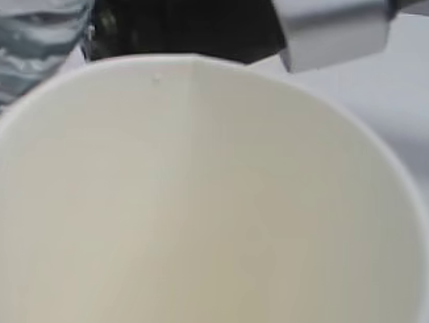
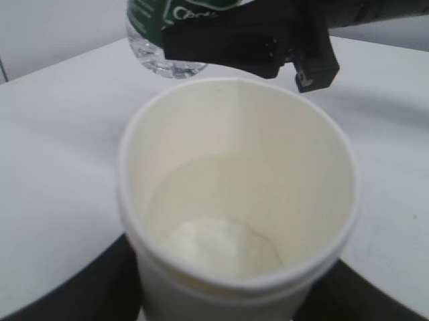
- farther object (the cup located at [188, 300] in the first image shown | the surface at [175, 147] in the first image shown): the cup located at [188, 300] in the first image shown
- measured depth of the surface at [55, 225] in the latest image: 211 mm
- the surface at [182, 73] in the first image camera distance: 104 mm
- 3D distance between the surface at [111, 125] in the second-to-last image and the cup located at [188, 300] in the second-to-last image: 47 mm
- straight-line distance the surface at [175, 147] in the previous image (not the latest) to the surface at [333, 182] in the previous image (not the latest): 28 mm
